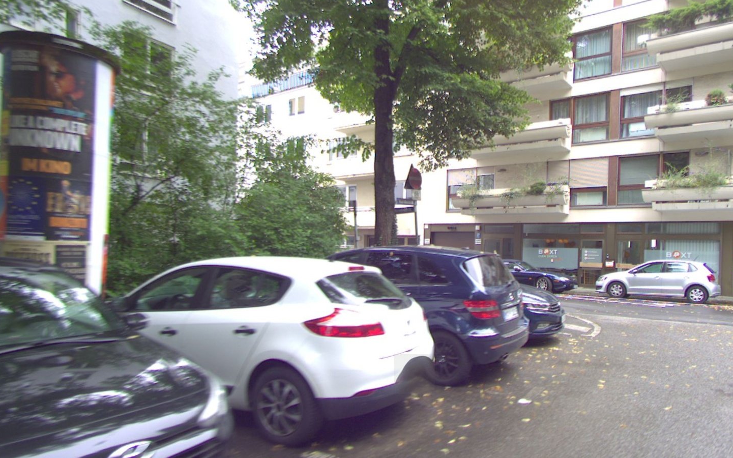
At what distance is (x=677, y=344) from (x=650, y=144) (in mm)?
15094

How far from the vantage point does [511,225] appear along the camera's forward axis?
27.4m

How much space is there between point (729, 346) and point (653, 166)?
14998mm

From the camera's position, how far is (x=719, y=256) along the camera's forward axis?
1896 centimetres

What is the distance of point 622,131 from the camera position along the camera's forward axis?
70.1ft

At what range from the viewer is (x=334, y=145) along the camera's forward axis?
15.3 metres

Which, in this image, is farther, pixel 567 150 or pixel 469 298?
pixel 567 150

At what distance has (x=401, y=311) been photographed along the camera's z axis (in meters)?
4.26

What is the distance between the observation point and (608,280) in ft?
59.2

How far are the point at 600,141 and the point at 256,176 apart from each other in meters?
16.1

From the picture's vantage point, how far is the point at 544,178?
2143 cm

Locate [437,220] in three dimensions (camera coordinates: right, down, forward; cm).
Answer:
(380, -43, 2694)

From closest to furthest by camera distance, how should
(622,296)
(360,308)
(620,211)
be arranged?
(360,308) < (622,296) < (620,211)

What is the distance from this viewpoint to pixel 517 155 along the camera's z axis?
24.2 metres

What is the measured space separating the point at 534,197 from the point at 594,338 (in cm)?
1402

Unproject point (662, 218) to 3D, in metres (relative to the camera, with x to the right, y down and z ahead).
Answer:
(12.01, -0.41, 20.16)

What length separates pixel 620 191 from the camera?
2128cm

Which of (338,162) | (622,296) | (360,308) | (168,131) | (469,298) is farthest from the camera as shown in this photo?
(338,162)

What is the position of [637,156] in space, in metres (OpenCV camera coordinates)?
(11.50, -2.94, 21.19)

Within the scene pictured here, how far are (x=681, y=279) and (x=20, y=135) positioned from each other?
18282mm

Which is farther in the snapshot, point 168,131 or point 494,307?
point 168,131

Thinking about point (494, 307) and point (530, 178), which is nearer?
point (494, 307)

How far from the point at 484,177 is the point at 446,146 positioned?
37.6 feet
